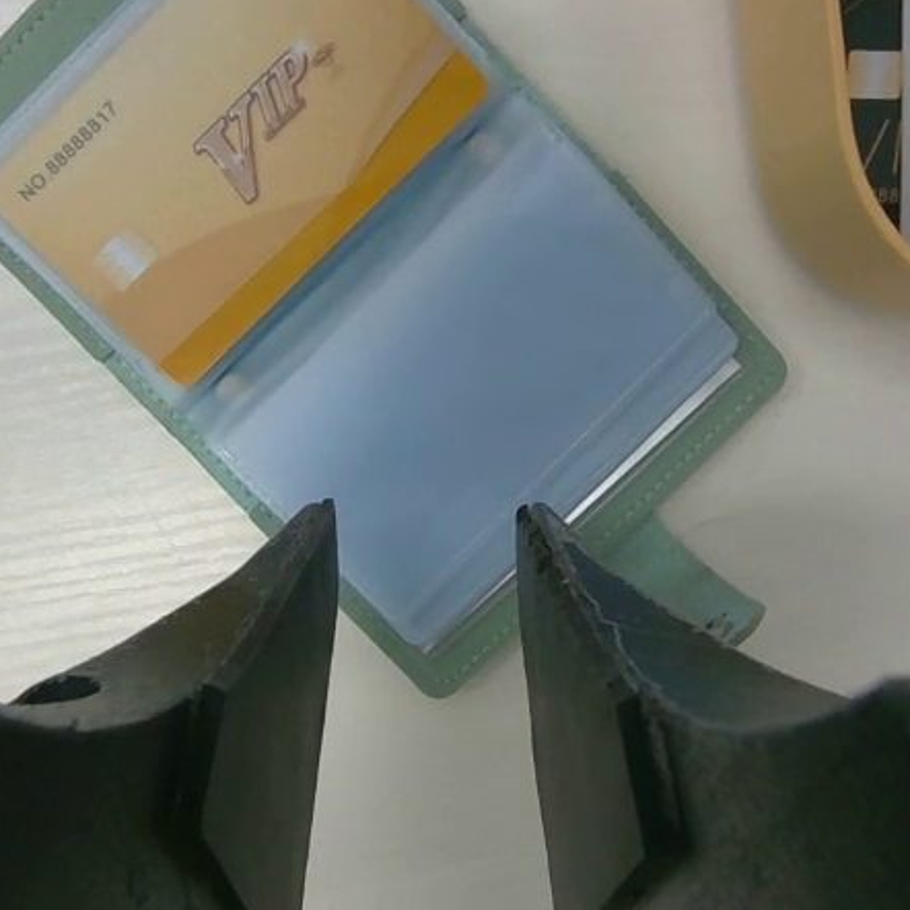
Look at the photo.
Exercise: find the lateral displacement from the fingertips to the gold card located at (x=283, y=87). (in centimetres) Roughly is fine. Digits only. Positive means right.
-3

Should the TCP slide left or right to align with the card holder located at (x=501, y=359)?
right

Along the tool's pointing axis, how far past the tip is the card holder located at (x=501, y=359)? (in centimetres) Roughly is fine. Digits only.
4

